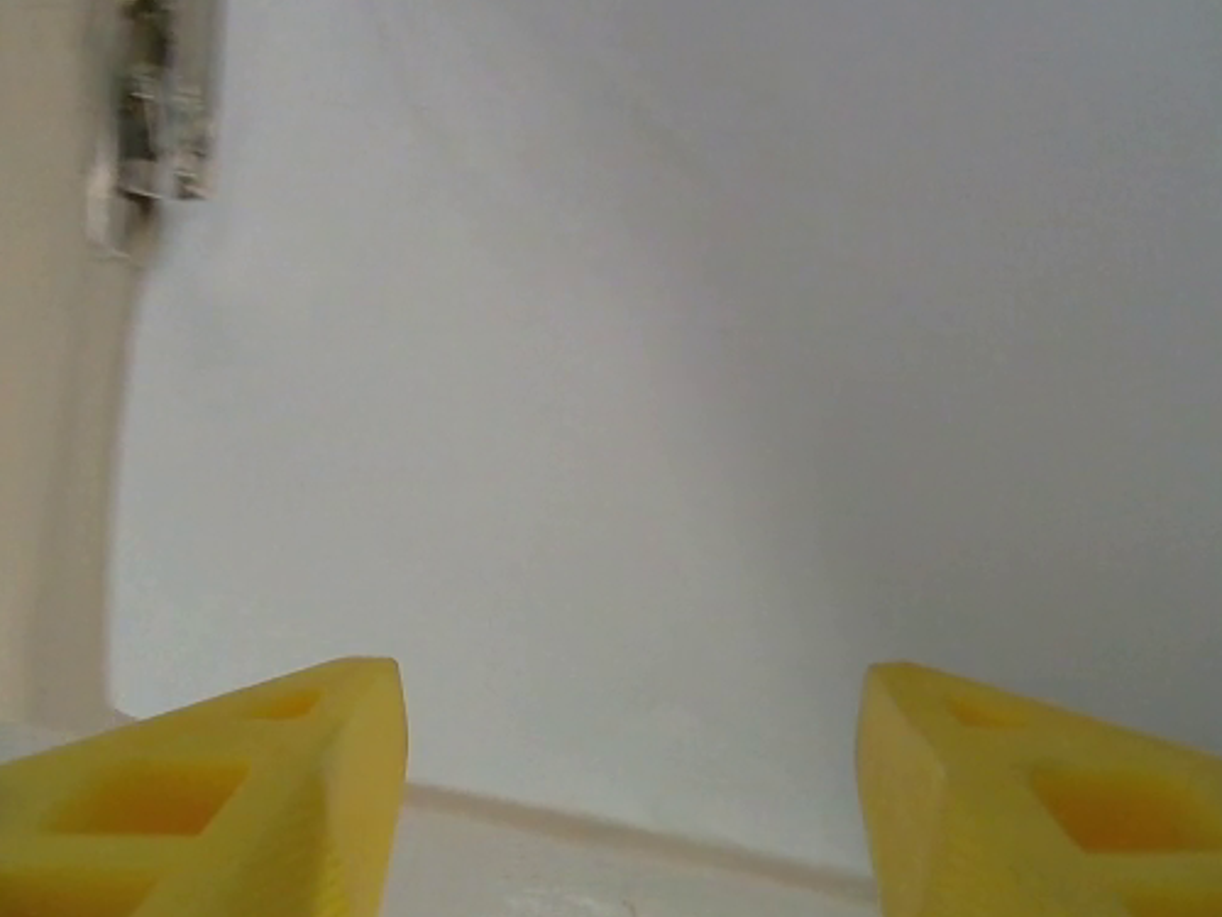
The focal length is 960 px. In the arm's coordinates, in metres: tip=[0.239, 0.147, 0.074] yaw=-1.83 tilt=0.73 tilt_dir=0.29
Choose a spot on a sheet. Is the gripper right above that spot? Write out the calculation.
Sheet: at (697, 267)
Going straight down, the gripper lands at: (796, 632)
Offset right in the image: about -0.016 m
Offset up in the image: about 0.059 m
Image right, in the arm's axes = (cos(yaw), sin(yaw)) = (cos(-1.83), sin(-1.83)) = (-0.256, -0.967)
Image up, in the arm's axes = (-sin(yaw), cos(yaw)) = (0.967, -0.256)
Move = offset right * image right + offset up * image up = -0.016 * (-0.256, -0.967) + 0.059 * (0.967, -0.256) = (0.061, 0.000) m
Goal = tip + move = (0.239, 0.147) + (0.061, 0.000) = (0.300, 0.147) m
Distance to move = sqrt(0.061^2 + 0.000^2) = 0.061 m
Lined up (within 0.02 m)? 0.061 >= 0.02, so no
